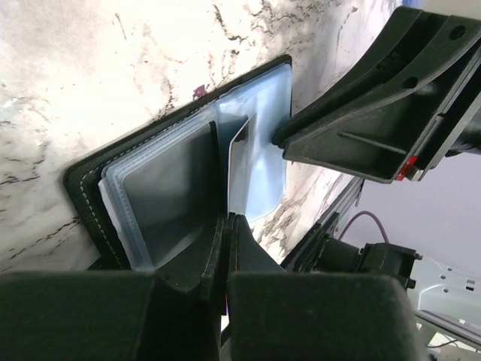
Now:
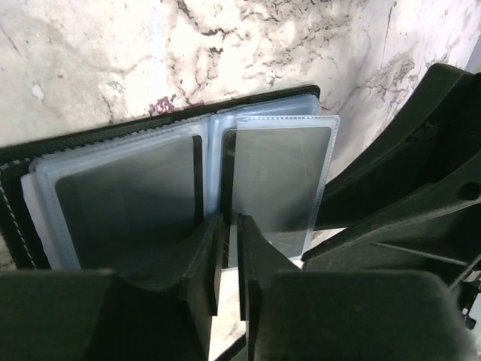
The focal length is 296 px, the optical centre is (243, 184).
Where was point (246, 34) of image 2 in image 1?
[253, 42]
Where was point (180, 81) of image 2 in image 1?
[213, 74]
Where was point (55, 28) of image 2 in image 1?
[148, 26]
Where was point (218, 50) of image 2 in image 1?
[236, 52]
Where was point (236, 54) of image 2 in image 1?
[246, 56]
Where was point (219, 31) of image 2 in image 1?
[238, 37]
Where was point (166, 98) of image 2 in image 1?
[203, 86]
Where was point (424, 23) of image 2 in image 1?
[359, 44]
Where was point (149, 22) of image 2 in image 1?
[199, 26]
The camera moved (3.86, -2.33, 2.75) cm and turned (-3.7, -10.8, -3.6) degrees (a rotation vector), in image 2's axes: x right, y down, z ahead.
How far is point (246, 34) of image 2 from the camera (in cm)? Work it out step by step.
Same point in image 1: (253, 42)
Lens distortion: small
With the camera's turn undone = (253, 42) rotated by (3.7, 10.8, 3.6) degrees = (321, 16)
Parallax in x = 321 − 246 = 75 px
Pixels from centre = 321 − 243 = 78 px
Depth = (focal length × move right − pixels from centre × move ahead) ÷ parallax = (296 × 3.86 − 78 × 2.75) ÷ 75 = (1142.56 − 214.5) ÷ 75 = 928.06 ÷ 75 = 12.4 cm
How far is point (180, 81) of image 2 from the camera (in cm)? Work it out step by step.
Same point in image 1: (213, 74)
Lens distortion: small
With the camera's turn undone = (213, 74) rotated by (3.7, 10.8, 3.6) degrees = (277, 52)
Parallax in x = 277 − 180 = 97 px
Pixels from centre = 277 − 243 = 34 px
Depth = (focal length × move right − pixels from centre × move ahead) ÷ parallax = (296 × 3.86 − 34 × 2.75) ÷ 97 = (1142.56 − 93.5) ÷ 97 = 1049.06 ÷ 97 = 10.8 cm
